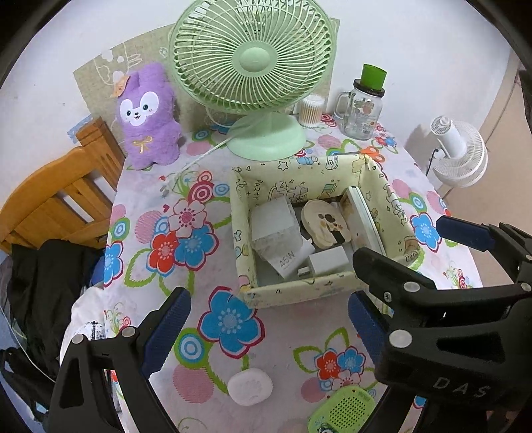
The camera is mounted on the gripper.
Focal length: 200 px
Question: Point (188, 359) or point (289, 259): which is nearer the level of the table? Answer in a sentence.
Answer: Point (188, 359) is lower.

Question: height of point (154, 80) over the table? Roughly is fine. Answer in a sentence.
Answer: It's 177 mm up.

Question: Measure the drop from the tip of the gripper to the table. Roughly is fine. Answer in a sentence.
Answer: I'd estimate 138 mm.

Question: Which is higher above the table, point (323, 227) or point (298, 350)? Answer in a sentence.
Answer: It's point (323, 227).

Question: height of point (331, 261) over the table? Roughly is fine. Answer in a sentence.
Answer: Its height is 47 mm.

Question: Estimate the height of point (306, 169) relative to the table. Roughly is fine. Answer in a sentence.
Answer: It's 86 mm up.

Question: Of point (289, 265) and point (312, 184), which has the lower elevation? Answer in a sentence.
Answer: Point (289, 265) is lower.

